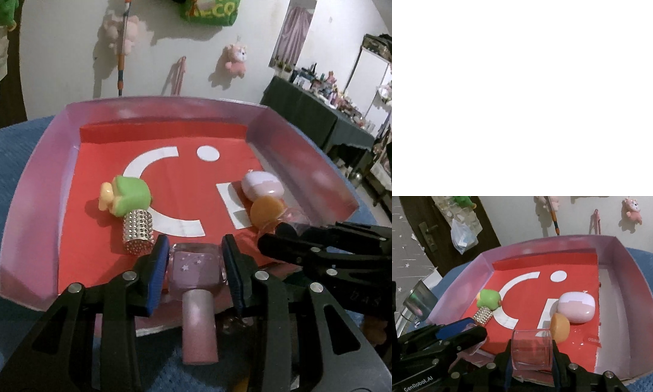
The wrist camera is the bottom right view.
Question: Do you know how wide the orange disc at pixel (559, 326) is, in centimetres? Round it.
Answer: The real-world width of the orange disc at pixel (559, 326) is close to 2 centimetres.

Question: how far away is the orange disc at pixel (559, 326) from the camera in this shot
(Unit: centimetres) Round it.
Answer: In camera coordinates, the orange disc at pixel (559, 326) has a depth of 13 centimetres.

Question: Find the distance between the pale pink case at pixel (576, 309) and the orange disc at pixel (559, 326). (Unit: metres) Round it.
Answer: The 3D distance between the pale pink case at pixel (576, 309) and the orange disc at pixel (559, 326) comes to 0.03 metres.

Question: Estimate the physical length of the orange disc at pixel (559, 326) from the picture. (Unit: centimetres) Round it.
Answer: The estimated length of the orange disc at pixel (559, 326) is 3 centimetres.

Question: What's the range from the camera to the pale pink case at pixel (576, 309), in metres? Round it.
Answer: The pale pink case at pixel (576, 309) sits 0.14 metres from the camera.

